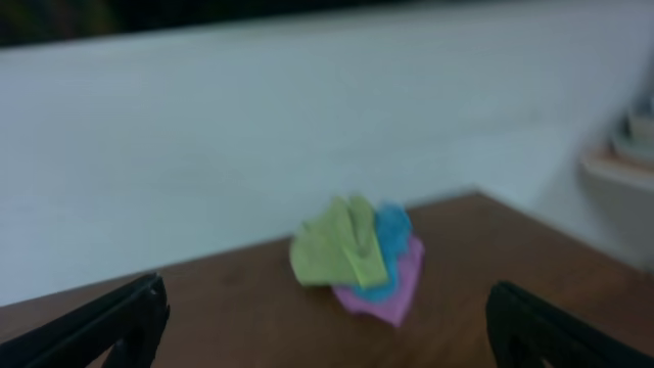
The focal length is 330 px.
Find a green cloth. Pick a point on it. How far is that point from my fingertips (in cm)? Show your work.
Where the fingertips would meet: at (323, 304), depth ≈ 9.5 cm
Green cloth: at (337, 259), depth ≈ 45.0 cm
Forward = object depth - fingertip depth = 45.0 - 9.5 = 35.5 cm
Right of the fingertips ≈ 1.9 cm
Down from the fingertips ≈ 6.9 cm
Total distance = sqrt(forward^2 + right^2 + down^2) = sqrt(35.5^2 + 1.9^2 + 6.9^2) = 36.2 cm
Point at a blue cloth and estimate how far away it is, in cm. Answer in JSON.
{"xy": [393, 228], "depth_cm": 51.0}
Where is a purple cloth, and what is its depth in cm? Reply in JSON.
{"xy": [391, 310], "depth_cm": 41.1}
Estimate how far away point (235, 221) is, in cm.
62.0
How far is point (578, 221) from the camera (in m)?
0.866
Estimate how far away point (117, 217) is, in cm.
56.2
